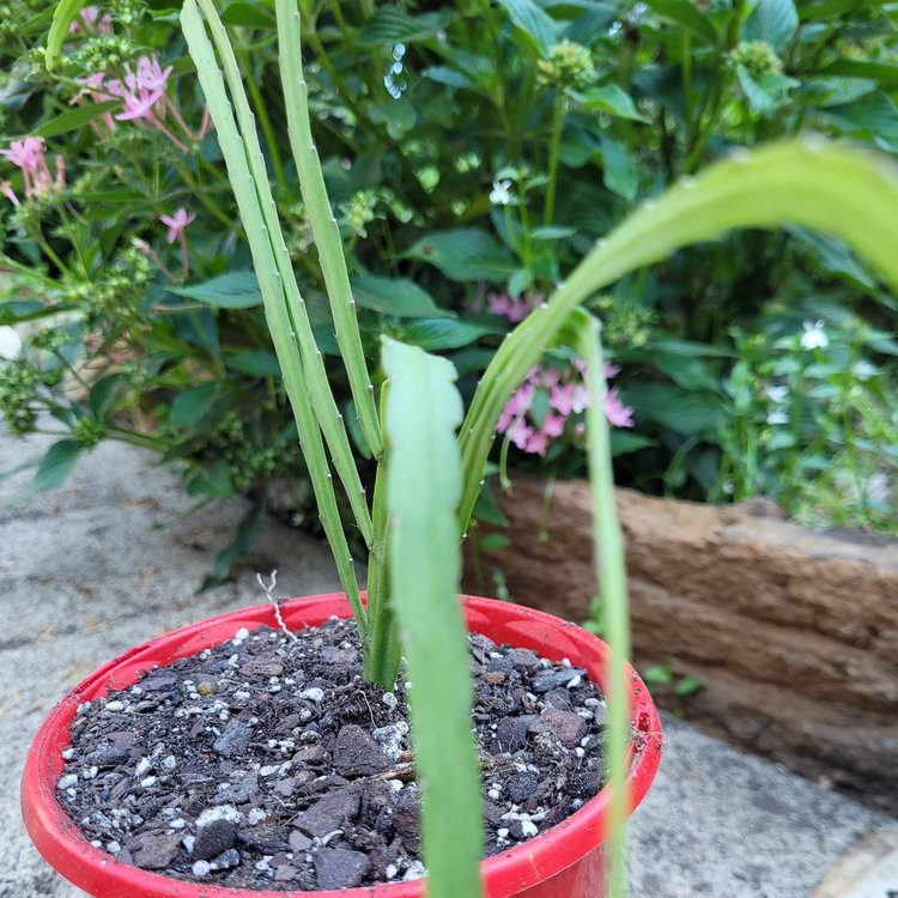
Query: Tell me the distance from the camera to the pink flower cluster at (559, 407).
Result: 25.3 in
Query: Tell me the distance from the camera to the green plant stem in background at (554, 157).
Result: 23.4 in
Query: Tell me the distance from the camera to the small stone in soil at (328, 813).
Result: 15.5 in
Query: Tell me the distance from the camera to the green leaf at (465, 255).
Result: 24.7 in
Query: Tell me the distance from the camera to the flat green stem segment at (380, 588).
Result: 16.1 in
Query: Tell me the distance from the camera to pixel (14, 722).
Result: 23.0 in
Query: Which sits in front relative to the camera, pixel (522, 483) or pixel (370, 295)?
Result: Pixel (370, 295)
